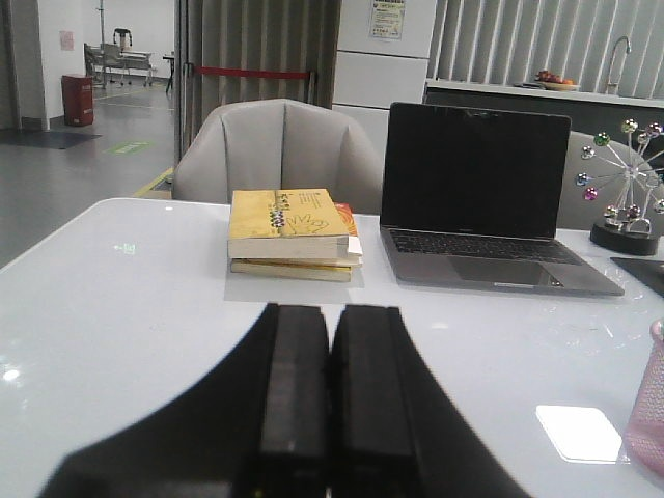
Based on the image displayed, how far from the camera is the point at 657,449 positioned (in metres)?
0.366

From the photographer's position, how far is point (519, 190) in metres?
0.846

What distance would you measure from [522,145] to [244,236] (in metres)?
0.494

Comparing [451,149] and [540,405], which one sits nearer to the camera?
[540,405]

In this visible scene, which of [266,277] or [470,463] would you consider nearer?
[470,463]

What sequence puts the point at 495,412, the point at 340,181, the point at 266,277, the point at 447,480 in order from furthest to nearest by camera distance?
the point at 340,181, the point at 266,277, the point at 495,412, the point at 447,480

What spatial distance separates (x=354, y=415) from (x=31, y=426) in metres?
0.378

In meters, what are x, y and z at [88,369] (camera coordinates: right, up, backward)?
(-0.206, -0.122, -0.434)

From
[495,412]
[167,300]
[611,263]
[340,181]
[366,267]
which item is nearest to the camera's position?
[495,412]

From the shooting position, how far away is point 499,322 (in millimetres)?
579

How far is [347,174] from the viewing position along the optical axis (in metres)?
1.162

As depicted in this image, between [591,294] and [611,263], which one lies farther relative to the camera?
[611,263]

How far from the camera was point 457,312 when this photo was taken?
1.944 feet

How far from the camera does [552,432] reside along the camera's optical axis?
0.409 metres

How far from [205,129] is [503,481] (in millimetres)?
1123

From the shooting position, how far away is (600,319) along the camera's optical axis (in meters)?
0.610

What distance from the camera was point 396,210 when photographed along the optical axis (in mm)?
842

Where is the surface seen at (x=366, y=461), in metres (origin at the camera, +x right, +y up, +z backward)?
(0.005, -0.032, -0.070)

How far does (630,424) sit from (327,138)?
0.896 meters

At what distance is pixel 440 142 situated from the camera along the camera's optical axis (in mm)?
823

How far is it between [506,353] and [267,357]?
47.5 centimetres

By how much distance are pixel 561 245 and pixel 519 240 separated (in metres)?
0.066

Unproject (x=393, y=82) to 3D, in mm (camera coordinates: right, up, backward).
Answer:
(370, 874, -3103)
